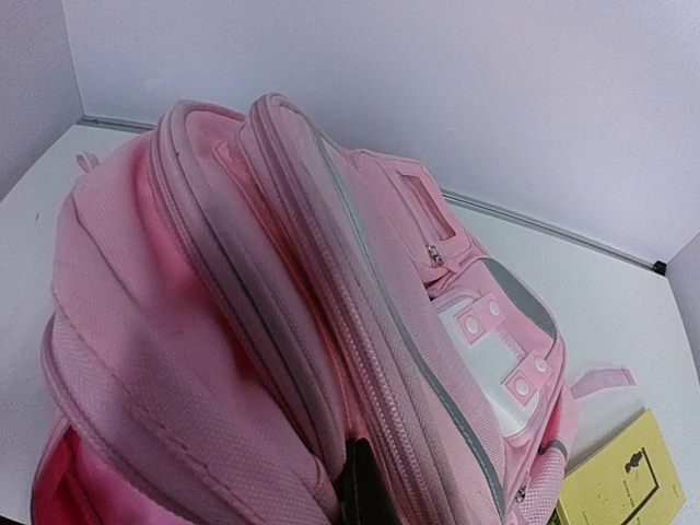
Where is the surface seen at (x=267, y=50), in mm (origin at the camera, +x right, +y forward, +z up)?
(-97, 428, 274)

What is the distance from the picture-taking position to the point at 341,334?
0.352 feet

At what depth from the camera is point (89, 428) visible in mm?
65

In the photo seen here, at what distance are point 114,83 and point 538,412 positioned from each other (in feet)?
2.30

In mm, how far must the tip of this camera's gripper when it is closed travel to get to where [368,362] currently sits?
26

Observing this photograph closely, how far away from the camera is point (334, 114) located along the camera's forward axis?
491 mm

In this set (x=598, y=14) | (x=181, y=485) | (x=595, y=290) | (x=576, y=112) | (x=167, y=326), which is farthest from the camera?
(x=595, y=290)

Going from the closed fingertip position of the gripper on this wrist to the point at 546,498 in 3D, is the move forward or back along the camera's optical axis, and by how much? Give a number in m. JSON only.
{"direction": "forward", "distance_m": 0.136}

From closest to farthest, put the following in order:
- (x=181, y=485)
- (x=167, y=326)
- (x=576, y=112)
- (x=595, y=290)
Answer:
1. (x=181, y=485)
2. (x=167, y=326)
3. (x=576, y=112)
4. (x=595, y=290)

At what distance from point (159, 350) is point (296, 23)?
441mm

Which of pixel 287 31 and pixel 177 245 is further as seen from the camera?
pixel 287 31

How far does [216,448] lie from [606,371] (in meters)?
0.50

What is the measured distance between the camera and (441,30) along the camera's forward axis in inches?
14.77

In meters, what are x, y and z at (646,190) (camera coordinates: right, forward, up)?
(0.499, 0.471, 0.119)

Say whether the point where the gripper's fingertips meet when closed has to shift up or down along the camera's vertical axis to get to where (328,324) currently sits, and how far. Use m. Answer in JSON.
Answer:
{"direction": "up", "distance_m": 0.033}

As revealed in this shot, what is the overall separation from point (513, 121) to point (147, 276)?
0.49 m

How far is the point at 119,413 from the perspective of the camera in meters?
0.07

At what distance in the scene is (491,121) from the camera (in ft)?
1.50

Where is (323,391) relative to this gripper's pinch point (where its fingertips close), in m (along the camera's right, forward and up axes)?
(-0.007, 0.002, 0.017)

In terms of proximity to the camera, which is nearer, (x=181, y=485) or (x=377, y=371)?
(x=181, y=485)

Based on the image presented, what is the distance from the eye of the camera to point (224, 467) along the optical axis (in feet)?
0.23

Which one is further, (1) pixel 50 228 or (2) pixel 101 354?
(1) pixel 50 228

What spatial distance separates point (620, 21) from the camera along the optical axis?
0.985 feet

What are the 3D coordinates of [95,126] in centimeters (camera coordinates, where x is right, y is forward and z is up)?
(-40.9, 50.5, 22.7)

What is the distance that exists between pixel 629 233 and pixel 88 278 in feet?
2.46

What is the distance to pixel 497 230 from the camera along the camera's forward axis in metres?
0.51

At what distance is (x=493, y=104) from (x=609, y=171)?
0.731 ft
